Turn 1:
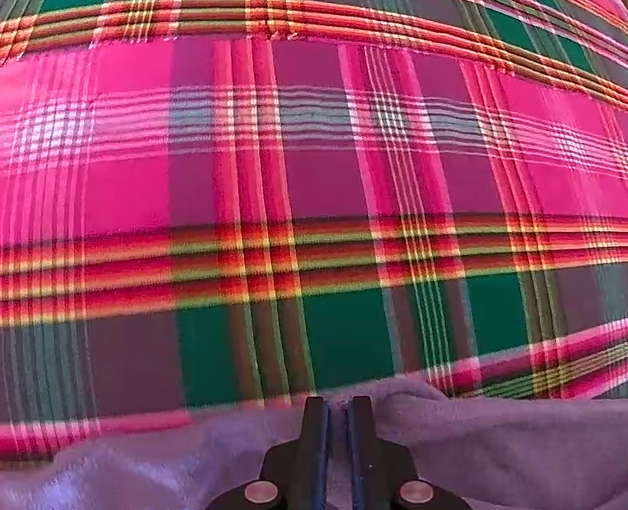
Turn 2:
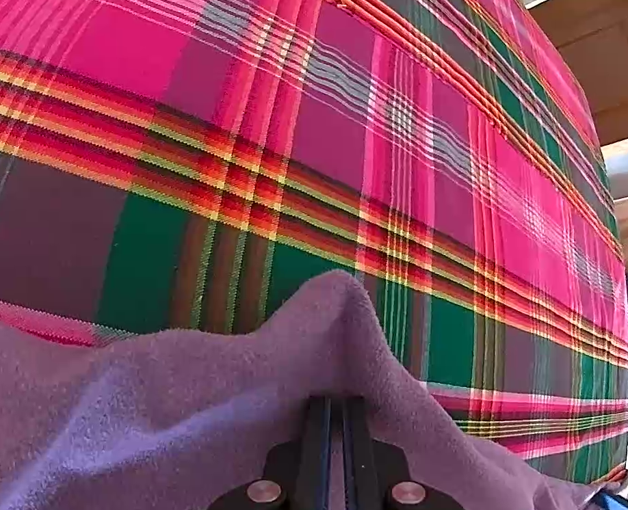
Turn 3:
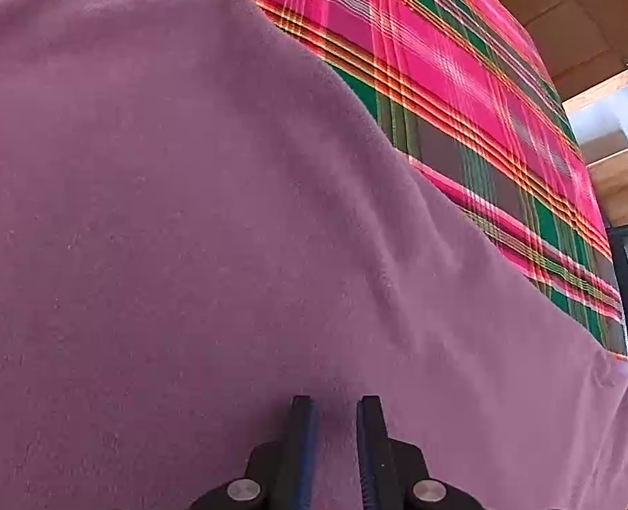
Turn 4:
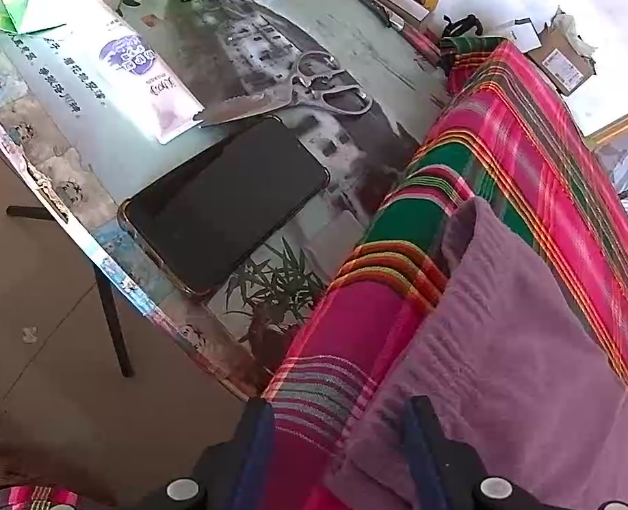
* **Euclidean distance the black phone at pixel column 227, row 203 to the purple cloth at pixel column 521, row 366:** 0.21 m.
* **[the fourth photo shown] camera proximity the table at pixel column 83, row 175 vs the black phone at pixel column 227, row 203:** The table.
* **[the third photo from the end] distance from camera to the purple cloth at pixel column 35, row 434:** 0.07 m.
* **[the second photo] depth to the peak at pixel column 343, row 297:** 0.12 m.
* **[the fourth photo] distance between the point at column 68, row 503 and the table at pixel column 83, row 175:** 0.19 m.
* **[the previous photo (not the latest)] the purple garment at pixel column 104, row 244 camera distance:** 0.10 m.
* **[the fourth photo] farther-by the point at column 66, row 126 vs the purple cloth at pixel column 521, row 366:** 0.09 m.
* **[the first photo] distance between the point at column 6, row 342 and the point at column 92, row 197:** 0.07 m.
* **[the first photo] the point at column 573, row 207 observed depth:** 0.24 m.
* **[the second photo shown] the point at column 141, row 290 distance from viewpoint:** 0.10 m.
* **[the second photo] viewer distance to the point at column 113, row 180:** 0.11 m.
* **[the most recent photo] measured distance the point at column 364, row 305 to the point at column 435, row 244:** 0.06 m.
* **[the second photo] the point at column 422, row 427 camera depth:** 0.12 m.
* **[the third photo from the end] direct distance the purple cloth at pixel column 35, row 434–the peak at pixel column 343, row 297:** 0.09 m.
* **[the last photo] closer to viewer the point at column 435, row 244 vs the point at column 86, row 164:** The point at column 435, row 244.
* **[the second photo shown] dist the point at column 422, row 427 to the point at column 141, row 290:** 0.09 m.
